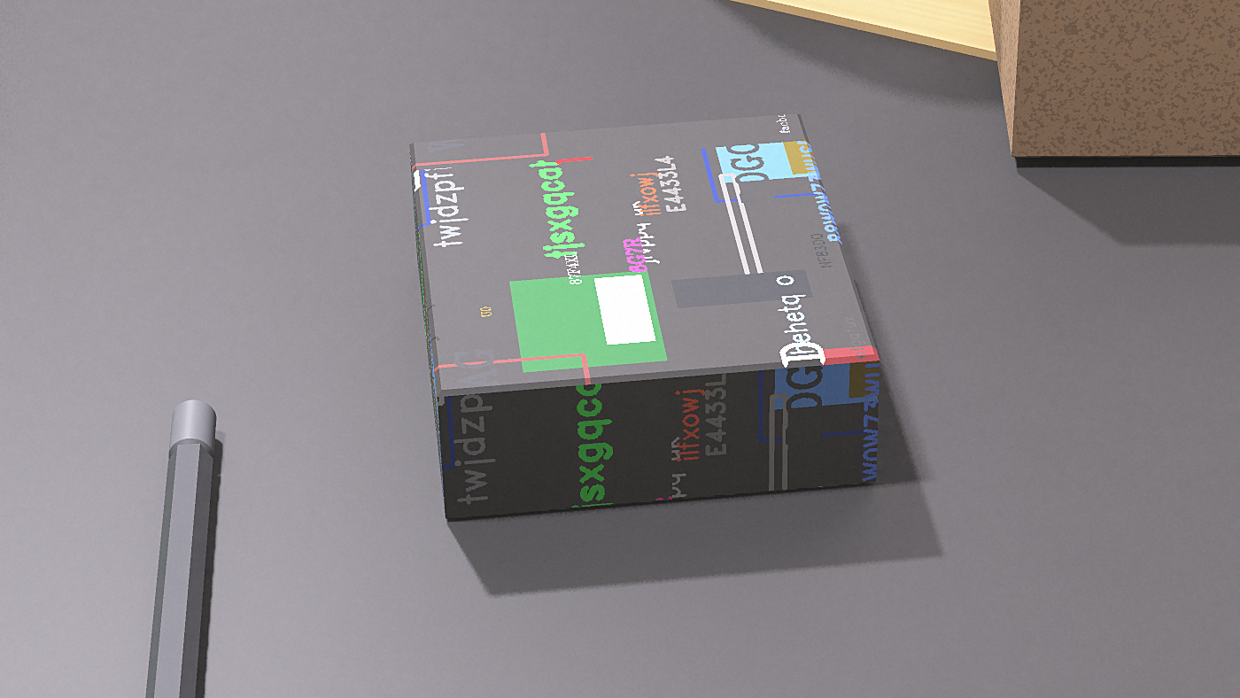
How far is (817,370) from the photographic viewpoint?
0.517m

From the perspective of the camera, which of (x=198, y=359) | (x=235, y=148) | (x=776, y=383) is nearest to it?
(x=776, y=383)

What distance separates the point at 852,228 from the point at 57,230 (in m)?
0.156

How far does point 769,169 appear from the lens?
567 millimetres

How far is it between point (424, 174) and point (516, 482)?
7.4cm

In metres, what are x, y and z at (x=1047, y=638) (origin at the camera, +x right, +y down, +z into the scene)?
(0.069, 0.047, 0.497)

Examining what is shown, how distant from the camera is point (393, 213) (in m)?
0.609

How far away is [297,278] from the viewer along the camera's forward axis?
1.936 ft

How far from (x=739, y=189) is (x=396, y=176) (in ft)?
0.292

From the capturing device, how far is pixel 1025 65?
60.4cm

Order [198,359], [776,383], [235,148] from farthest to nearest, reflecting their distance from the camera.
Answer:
[235,148] > [198,359] > [776,383]

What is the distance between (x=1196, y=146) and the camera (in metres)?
0.614

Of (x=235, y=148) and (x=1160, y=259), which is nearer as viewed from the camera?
(x=1160, y=259)

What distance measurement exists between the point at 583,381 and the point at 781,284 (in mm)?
44

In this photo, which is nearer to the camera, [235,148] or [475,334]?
[475,334]

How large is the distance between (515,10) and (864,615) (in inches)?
8.67

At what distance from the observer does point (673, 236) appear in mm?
549

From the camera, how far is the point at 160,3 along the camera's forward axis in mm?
684

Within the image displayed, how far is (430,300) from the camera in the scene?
1.751 ft

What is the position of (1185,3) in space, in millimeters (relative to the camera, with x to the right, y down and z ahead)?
(109, -67, 596)

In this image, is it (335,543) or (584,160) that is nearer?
(335,543)

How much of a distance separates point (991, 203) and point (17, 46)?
21.6 centimetres

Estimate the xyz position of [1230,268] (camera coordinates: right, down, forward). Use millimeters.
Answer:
(116, -15, 586)
